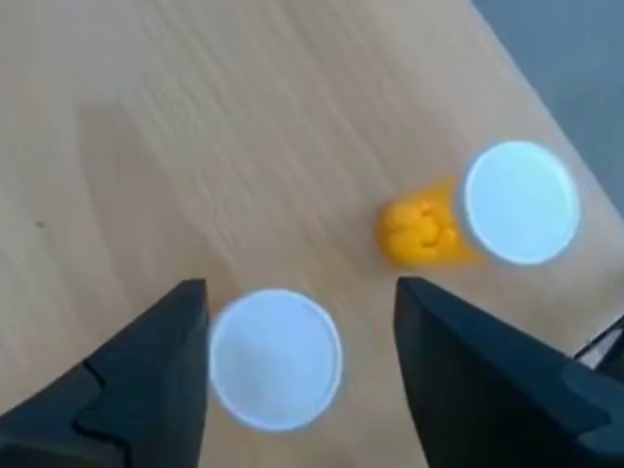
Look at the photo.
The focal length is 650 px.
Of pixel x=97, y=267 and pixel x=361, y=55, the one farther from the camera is pixel x=361, y=55.
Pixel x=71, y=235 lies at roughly 6.9 in from the camera.
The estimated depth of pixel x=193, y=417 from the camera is 3.5 in.
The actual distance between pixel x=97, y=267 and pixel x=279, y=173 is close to 2.3 in.
